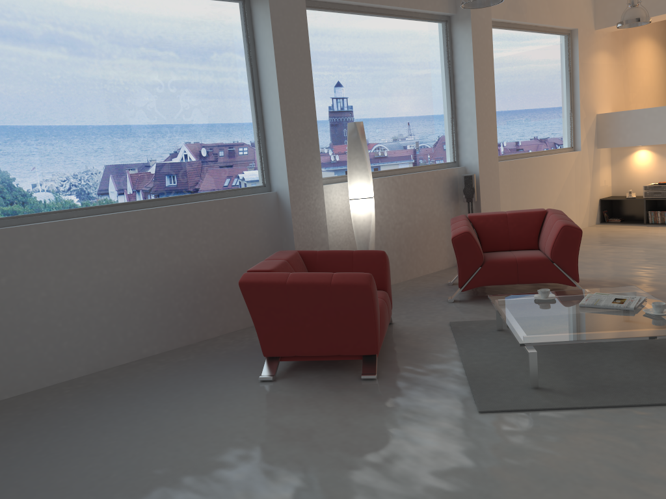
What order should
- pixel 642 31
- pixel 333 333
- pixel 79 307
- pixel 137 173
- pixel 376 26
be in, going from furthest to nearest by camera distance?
pixel 642 31, pixel 376 26, pixel 137 173, pixel 79 307, pixel 333 333

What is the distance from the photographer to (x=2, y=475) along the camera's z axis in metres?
3.02

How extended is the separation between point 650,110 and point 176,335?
7477mm

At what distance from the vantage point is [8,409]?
3.90 metres

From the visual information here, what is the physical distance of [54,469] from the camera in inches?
119

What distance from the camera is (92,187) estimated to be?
4503 millimetres

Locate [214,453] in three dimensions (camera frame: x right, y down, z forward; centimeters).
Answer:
(-62, 107, 304)

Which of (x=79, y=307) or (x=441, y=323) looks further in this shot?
(x=441, y=323)

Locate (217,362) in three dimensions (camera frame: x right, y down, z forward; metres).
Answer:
(-0.89, 0.87, 4.45)

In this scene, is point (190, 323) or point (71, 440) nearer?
point (71, 440)

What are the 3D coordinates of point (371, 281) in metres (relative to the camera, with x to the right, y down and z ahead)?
(0.26, 0.21, 3.83)

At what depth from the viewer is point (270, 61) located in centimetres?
514

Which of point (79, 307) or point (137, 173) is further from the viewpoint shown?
point (137, 173)

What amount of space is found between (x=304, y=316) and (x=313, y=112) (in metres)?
2.27

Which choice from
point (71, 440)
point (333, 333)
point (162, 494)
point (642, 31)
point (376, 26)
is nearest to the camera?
point (162, 494)

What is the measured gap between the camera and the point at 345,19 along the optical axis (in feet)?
19.6

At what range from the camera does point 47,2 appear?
13.8ft

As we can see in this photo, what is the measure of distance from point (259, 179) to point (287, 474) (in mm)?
3229

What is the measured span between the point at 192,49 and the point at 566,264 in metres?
3.81

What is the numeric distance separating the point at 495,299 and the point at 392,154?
263 centimetres

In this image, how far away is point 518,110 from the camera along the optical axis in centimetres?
797

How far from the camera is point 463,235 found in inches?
211

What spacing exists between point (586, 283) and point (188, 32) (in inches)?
174
